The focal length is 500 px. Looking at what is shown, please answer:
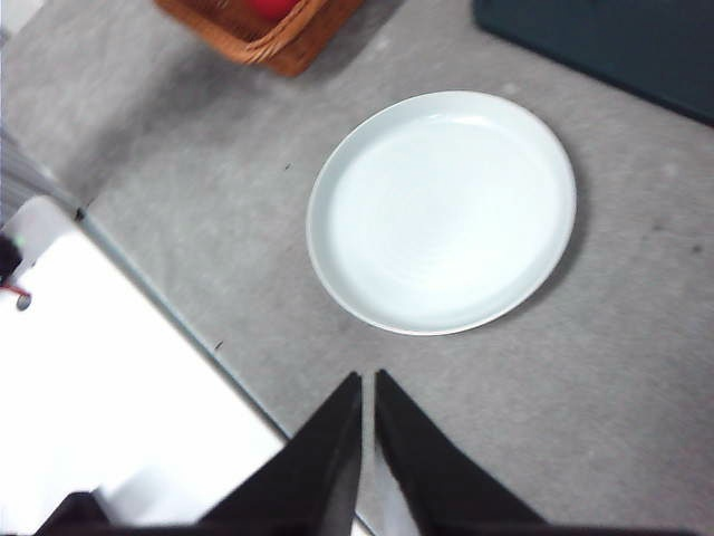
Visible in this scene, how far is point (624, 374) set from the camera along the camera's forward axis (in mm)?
289

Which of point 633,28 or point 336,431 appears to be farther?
point 633,28

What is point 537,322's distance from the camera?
1.033ft

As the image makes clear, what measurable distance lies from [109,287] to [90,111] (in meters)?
0.22

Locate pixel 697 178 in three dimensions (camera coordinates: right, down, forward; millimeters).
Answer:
(205, -55, 312)

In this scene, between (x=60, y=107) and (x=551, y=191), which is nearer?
(x=551, y=191)

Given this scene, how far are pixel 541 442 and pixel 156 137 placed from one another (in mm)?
432

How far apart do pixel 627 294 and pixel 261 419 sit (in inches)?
9.98

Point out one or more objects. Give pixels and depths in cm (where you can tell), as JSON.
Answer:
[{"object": "white plate", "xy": [442, 209], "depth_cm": 36.0}, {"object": "dark flat tray", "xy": [604, 50], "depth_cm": 35.8}, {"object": "tomato", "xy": [271, 8]}]

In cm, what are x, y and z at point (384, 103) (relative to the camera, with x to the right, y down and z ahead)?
(1.5, -13.5, 41.5)

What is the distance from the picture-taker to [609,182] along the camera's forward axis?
32.9 centimetres

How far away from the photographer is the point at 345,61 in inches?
17.51

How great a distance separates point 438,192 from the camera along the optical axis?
36.5cm

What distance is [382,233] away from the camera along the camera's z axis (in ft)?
1.21

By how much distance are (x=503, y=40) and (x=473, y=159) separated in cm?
10.8

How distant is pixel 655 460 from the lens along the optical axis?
270mm

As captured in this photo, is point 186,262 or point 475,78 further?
point 186,262

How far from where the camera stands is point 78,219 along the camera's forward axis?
19.64 inches
